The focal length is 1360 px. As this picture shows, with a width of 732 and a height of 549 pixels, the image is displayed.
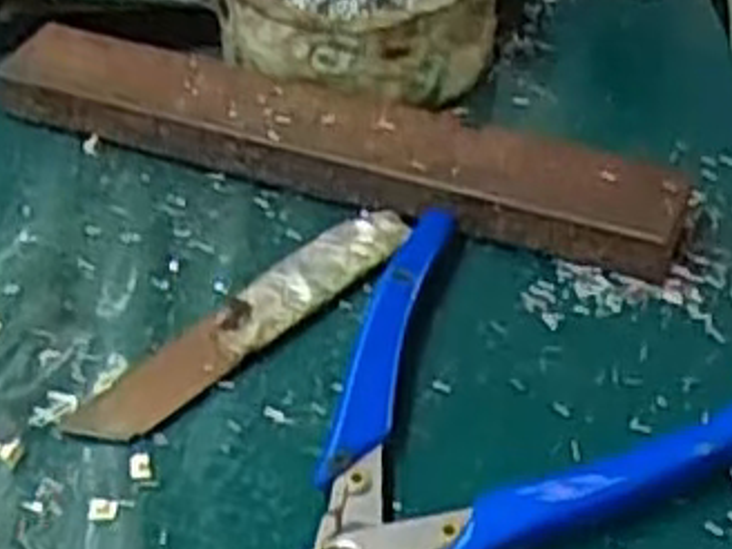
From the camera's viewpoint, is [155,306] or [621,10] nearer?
[155,306]

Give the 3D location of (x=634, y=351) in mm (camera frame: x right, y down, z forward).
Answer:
(65, 19, 326)

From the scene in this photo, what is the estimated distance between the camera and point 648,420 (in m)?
0.310

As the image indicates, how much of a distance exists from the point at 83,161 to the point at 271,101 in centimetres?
5.8

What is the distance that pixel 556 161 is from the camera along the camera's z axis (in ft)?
1.172

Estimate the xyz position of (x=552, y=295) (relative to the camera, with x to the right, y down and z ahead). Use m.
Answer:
(0.047, 0.005, 0.343)

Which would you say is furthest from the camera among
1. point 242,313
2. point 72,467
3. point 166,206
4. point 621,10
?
point 621,10

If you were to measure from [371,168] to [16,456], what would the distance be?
118 millimetres

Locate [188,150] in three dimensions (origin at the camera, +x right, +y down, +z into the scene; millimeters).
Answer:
(-50, -35, 387)

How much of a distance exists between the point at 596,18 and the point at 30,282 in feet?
0.685

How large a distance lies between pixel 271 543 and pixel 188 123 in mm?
138

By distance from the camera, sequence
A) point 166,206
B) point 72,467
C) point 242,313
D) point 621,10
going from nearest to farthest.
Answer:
point 72,467 < point 242,313 < point 166,206 < point 621,10

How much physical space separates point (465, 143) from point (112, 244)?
0.098m

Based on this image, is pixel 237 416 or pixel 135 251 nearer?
pixel 237 416

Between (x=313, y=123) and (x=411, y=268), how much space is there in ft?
0.205

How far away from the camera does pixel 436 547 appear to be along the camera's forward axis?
0.276 meters

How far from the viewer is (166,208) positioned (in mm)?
376

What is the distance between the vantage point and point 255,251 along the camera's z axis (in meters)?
0.362

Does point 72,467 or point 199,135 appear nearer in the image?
point 72,467

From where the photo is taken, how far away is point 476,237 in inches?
14.16

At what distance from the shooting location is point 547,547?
11.04 inches

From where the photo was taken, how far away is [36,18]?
0.427m

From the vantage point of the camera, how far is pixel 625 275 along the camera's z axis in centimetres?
34.5
